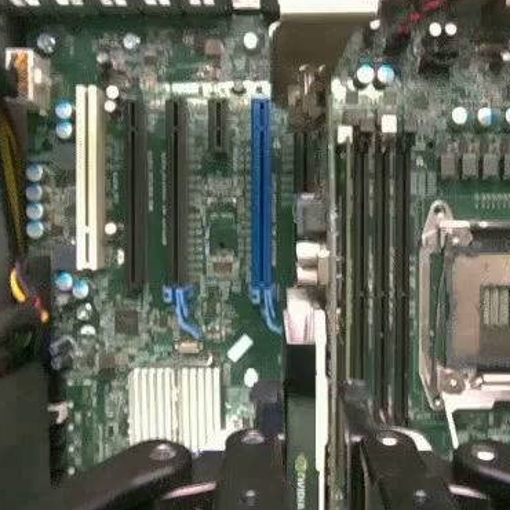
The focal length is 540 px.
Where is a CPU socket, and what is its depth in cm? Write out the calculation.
Position in the image: (494, 276)
Edges: (496, 221), (496, 401)
Span in the image = 401 - 221 = 180 px
Actual span ~ 8.7 cm
Distance = focal length * actual span / span in the image = 540 * 8.7 / 180 = 26.1 cm
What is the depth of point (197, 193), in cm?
26.6
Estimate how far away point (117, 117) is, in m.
0.262
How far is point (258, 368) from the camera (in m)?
0.267
